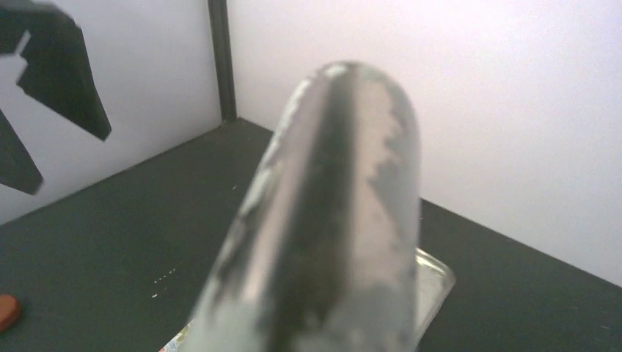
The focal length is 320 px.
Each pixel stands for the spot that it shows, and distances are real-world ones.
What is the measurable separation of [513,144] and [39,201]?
2.549 ft

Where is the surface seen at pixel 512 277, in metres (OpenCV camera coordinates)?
(0.286, 0.141, 0.439)

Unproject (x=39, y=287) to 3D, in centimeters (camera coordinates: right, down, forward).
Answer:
(-33.7, 13.9, 39.4)

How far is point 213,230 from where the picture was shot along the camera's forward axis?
1.593ft

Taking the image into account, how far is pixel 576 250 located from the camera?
0.464 meters

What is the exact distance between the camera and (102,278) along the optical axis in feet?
1.345

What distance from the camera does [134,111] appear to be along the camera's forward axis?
0.633m

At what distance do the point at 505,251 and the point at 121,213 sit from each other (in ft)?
1.974

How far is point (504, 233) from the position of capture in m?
0.519

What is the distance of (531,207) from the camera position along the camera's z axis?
47.4cm

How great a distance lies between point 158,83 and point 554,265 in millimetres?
764

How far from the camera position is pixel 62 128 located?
1.785 feet

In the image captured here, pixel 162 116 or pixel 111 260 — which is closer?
pixel 111 260

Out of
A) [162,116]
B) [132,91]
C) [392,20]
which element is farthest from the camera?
[162,116]

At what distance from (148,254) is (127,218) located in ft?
0.296

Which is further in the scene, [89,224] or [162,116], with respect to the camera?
[162,116]

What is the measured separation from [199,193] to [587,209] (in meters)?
0.585

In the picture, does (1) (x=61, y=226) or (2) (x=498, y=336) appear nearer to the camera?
(2) (x=498, y=336)

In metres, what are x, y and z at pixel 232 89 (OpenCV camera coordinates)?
(-0.184, -0.213, 0.775)

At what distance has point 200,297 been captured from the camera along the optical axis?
39.5cm

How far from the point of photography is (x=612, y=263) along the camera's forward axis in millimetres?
442

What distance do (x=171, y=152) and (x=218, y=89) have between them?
0.213m

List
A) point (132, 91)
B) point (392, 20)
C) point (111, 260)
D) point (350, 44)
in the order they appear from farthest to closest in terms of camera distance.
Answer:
point (132, 91), point (350, 44), point (392, 20), point (111, 260)
